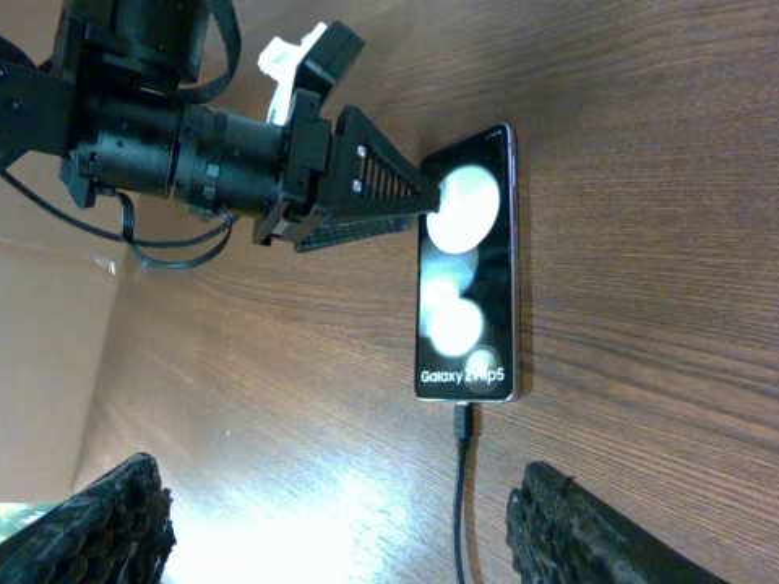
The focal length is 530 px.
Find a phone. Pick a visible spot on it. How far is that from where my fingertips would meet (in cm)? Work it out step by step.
Where the fingertips would meet: at (343, 483), depth ≈ 9.5 cm
Phone: at (466, 349), depth ≈ 30.8 cm
Ahead = object depth − fingertip depth = 30.8 − 9.5 = 21.3 cm
Right of the fingertips ≈ 7.2 cm
Down from the fingertips ≈ 0.0 cm
Distance = √(ahead² + right² + down²) = √(21.3² + 7.2² + 0.0²) = 22.5 cm
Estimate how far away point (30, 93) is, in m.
0.244
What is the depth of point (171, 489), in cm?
58.8
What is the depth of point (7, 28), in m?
0.743
